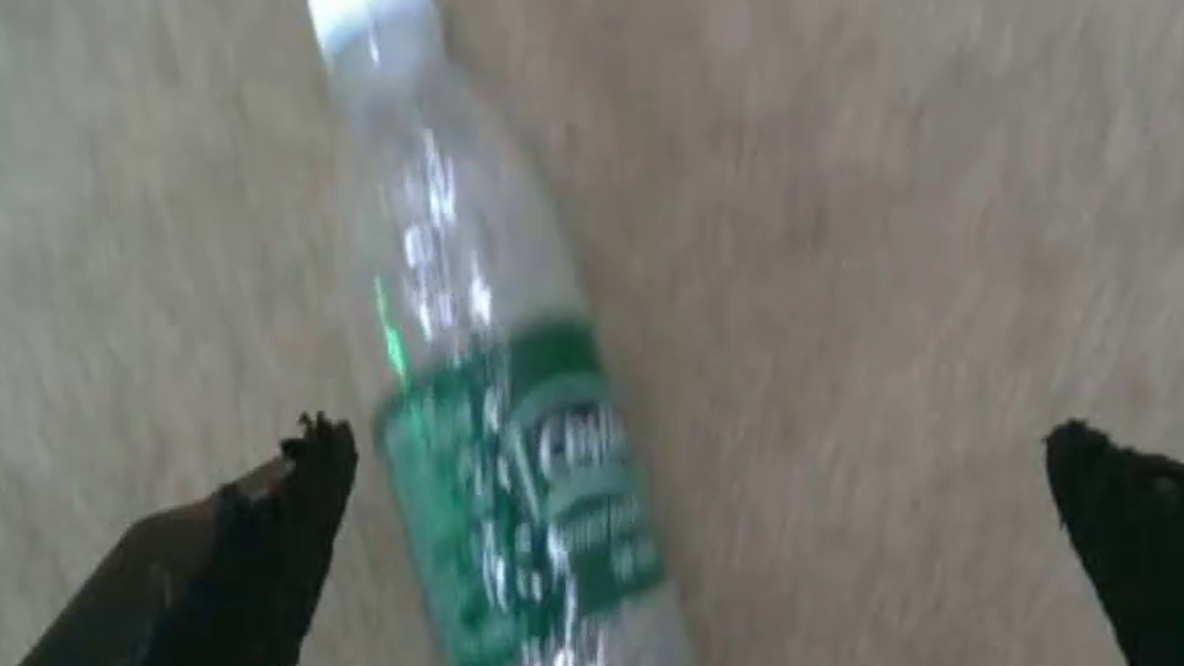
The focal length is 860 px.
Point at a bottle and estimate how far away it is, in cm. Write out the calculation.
Position in the image: (511, 420)
Endpoints: (377, 407), (597, 344)
Span in pixels = √((597 - 377)² + (407 - 344)²) = 229 px
Physical span ≈ 5.7 cm
Depth = focal length · physical span / span in pixels = 860 · 5.7 / 229 = 21.4 cm
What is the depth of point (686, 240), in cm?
24.9
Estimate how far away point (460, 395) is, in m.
0.205
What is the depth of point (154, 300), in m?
0.250
